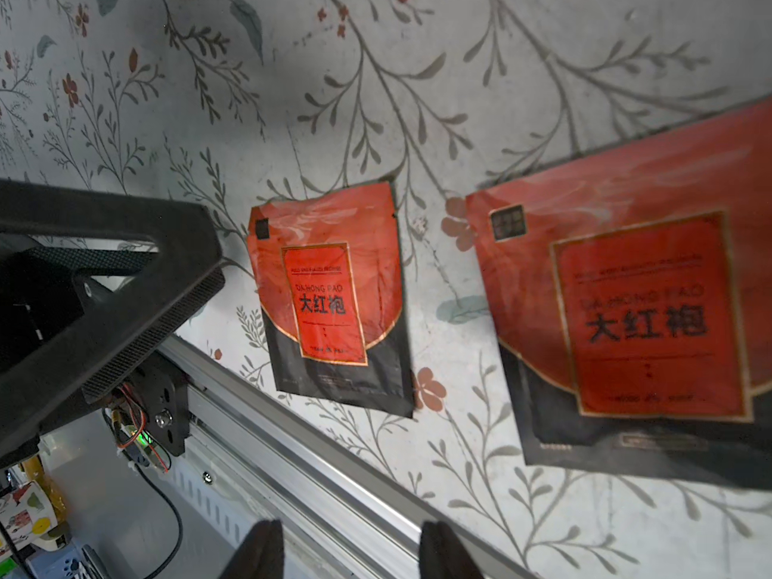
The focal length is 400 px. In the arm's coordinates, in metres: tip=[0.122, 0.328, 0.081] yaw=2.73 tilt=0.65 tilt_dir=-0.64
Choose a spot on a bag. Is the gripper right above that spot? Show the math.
Bag: at (326, 244)
Going straight down, the gripper lands at: (472, 404)
Offset right in the image: about -0.065 m
Offset up in the image: about 0.050 m
Image right, in the arm's axes = (cos(yaw), sin(yaw)) = (cos(2.73), sin(2.73)) = (-0.916, 0.400)
Image up, in the arm's axes = (-sin(yaw), cos(yaw)) = (-0.400, -0.916)
Move = offset right * image right + offset up * image up = -0.065 * (-0.916, 0.400) + 0.050 * (-0.400, -0.916) = (0.040, -0.072) m
Goal = tip + move = (0.122, 0.328) + (0.040, -0.072) = (0.162, 0.256) m
Distance to move = sqrt(0.040^2 + (-0.072)^2) = 0.082 m
Lined up (within 0.02 m)? 0.082 >= 0.02, so no
